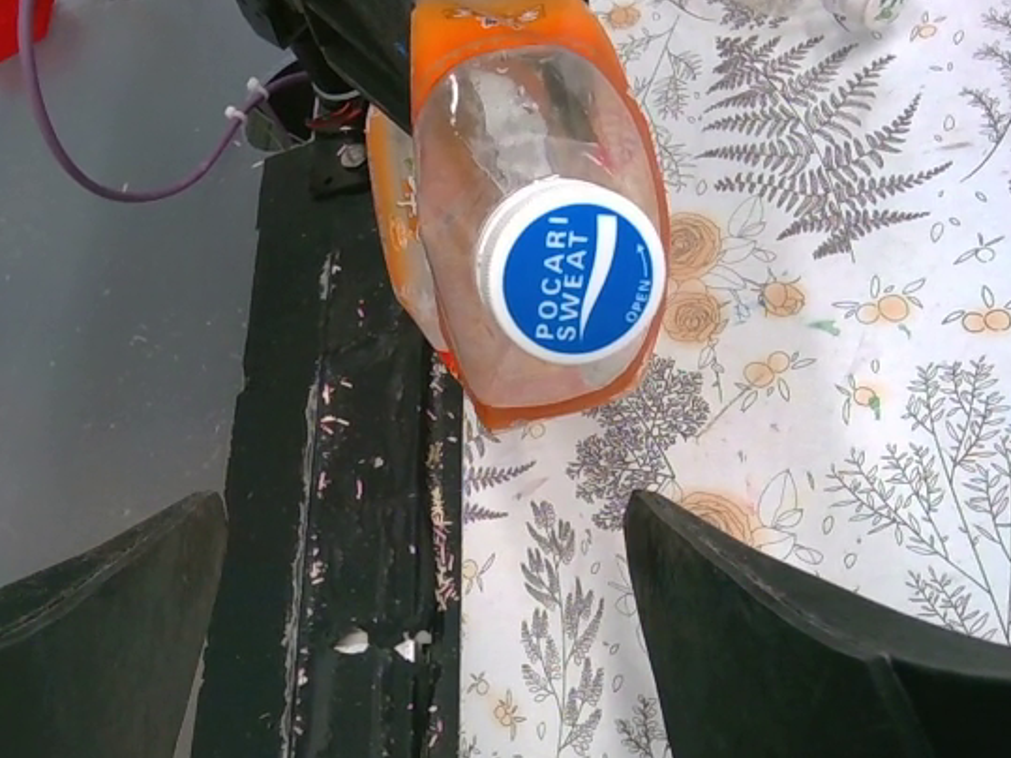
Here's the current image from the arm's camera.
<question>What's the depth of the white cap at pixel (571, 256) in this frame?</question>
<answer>4.7 inches</answer>
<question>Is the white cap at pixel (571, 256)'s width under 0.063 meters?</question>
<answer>Yes</answer>
